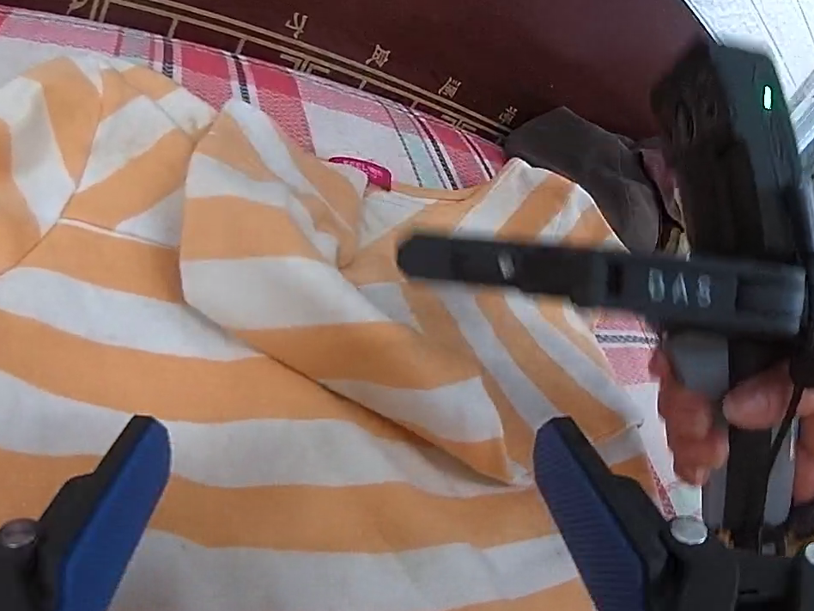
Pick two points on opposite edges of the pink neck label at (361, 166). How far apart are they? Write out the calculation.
Real size ≈ 3.5 cm
Endpoints: (339, 155), (392, 182)
Size in the image = √((392 − 339)² + (182 − 155)²) = 59 px
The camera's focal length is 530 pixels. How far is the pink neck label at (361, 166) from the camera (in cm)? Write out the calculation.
Depth = focal length × real size ÷ size in the image = 530 × 3.5 ÷ 59 = 31.4 cm
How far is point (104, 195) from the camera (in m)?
0.190
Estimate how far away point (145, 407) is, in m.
0.149
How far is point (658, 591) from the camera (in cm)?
6.3
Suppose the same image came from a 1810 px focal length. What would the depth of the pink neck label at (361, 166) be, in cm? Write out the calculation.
Depth = focal length × real size ÷ size in the image = 1810 × 3.5 ÷ 59 = 107.4 cm
